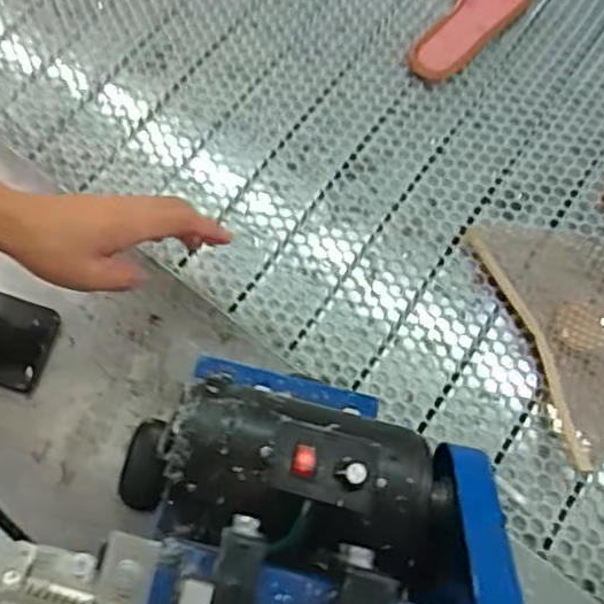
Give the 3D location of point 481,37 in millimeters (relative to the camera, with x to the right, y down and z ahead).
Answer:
(194, -293, 794)

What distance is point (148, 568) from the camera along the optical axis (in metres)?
0.388

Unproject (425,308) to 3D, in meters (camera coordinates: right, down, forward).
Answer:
(0.113, 0.004, 0.702)

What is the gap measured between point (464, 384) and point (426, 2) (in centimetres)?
43.3

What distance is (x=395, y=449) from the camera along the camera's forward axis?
18.58 inches

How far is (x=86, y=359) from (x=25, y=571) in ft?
0.811

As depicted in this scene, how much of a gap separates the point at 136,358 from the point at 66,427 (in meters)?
0.083

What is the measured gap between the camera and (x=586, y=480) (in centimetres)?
67.0

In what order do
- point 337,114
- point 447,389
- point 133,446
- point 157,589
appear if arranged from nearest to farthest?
point 157,589 < point 133,446 < point 447,389 < point 337,114

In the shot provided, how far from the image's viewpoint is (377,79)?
2.511 feet

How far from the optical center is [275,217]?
0.706m

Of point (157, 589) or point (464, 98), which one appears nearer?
point (157, 589)

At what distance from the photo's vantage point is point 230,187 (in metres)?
0.706

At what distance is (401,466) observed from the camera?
465 millimetres

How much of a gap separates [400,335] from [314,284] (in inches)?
3.60

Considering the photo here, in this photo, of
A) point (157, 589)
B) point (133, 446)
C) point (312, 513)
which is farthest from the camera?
point (133, 446)

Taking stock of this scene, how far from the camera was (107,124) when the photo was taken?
697 millimetres

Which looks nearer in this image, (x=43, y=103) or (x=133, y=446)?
(x=133, y=446)

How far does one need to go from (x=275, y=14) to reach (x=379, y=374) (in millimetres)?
416

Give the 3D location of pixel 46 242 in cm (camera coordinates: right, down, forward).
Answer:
(-16.4, -3.8, 43.1)

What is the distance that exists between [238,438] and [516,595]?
17.7 cm

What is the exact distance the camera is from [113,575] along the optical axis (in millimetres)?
385

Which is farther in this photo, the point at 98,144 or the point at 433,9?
the point at 433,9
